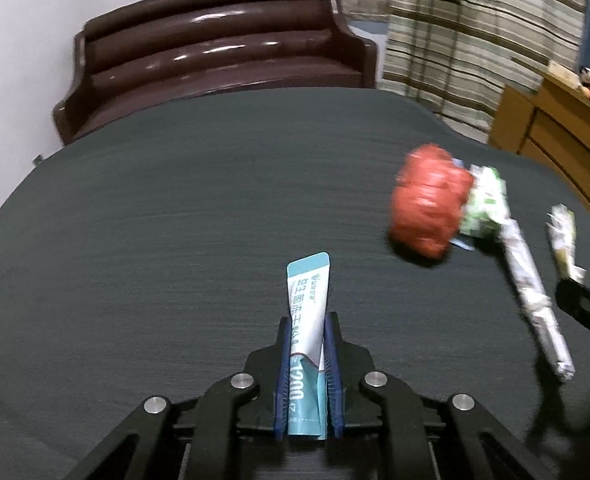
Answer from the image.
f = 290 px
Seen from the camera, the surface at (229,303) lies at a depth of 5.6 inches.
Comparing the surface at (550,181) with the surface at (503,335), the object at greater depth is the surface at (550,181).
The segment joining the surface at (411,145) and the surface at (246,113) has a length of 8.0 inches.
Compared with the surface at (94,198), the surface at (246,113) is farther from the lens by 4.7 inches.
